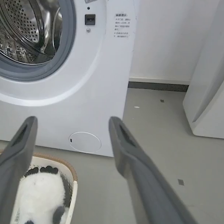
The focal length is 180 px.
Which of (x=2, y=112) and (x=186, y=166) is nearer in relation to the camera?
(x=2, y=112)

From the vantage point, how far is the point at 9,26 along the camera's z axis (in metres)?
0.676

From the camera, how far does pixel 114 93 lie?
489 millimetres

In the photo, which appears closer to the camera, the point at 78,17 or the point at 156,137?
the point at 78,17

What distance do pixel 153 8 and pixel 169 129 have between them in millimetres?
520

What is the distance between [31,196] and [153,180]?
0.444 metres

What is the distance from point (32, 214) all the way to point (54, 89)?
0.334 m

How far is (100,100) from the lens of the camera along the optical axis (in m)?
0.505

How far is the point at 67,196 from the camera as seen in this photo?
18.30 inches

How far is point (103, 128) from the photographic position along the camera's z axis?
1.885ft

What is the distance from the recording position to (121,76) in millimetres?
456

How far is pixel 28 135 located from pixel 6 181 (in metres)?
0.028

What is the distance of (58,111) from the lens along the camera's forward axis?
0.539 meters

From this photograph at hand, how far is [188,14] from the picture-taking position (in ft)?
2.720

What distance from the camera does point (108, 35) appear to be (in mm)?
392

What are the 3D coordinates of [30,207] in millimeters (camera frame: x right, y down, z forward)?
(-196, 235, 411)

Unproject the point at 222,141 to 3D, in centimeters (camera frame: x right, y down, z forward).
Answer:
(42.7, 11.6, 81.9)

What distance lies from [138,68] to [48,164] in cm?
69.5

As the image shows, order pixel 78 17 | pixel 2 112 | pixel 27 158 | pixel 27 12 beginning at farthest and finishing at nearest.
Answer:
pixel 27 12 > pixel 2 112 > pixel 78 17 > pixel 27 158

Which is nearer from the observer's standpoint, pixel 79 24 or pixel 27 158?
pixel 27 158

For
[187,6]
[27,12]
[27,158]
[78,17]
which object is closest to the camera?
[27,158]

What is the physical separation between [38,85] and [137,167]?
0.486 meters

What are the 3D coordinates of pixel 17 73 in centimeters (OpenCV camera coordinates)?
(-27.6, -11.4, 48.6)
